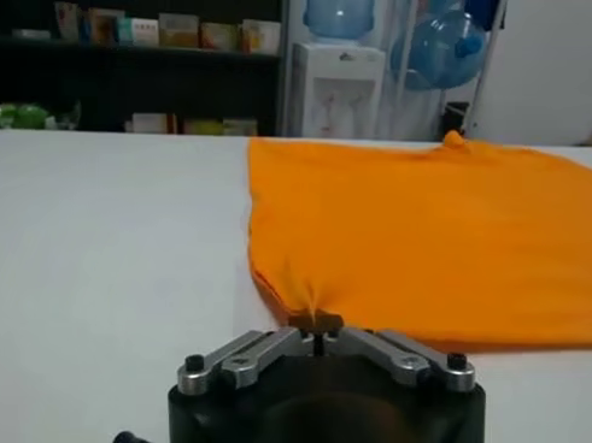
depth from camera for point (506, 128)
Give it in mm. Approx. 2076 millimeters.
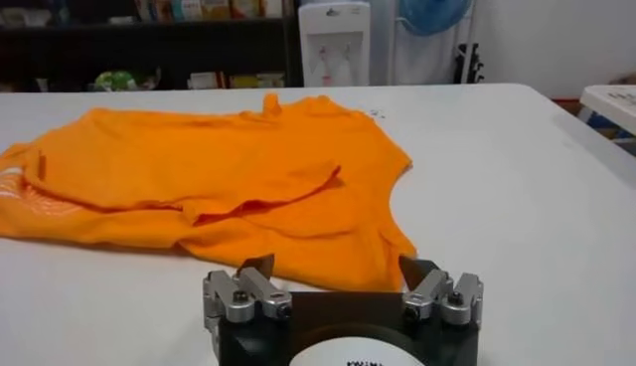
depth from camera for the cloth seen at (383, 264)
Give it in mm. Approx. 242 millimeters.
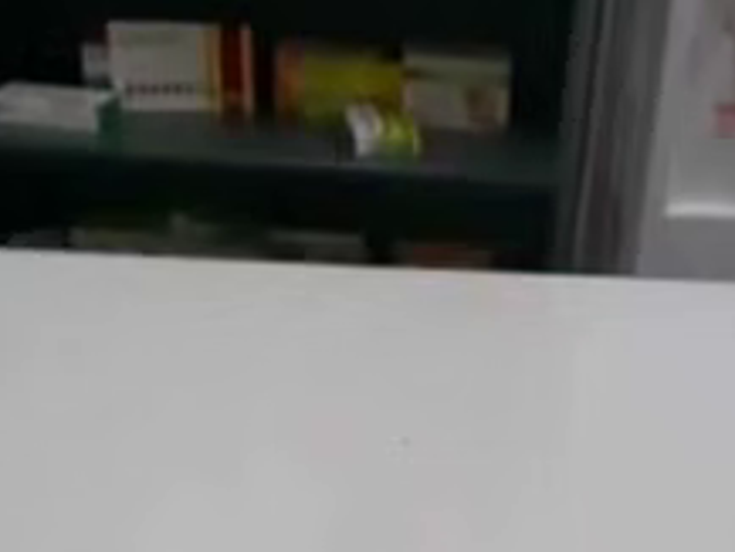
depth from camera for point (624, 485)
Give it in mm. Approx. 339 millimeters.
